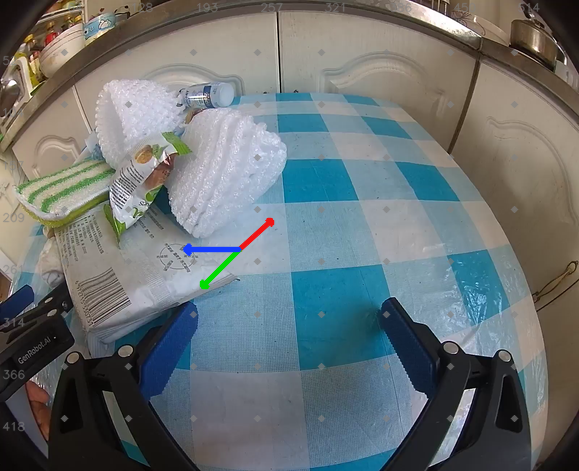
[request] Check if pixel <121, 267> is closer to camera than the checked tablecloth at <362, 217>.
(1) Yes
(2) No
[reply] 1
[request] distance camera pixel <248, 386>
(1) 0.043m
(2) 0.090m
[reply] 2
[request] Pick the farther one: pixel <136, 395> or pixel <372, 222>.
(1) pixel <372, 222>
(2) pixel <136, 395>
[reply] 1
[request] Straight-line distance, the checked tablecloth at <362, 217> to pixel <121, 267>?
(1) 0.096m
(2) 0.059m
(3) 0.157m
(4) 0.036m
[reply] 3
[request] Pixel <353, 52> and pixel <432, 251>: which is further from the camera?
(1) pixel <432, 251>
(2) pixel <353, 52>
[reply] 2
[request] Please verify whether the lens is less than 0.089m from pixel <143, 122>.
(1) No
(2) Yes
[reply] 1
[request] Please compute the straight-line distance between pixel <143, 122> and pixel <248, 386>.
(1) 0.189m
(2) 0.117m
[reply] 1
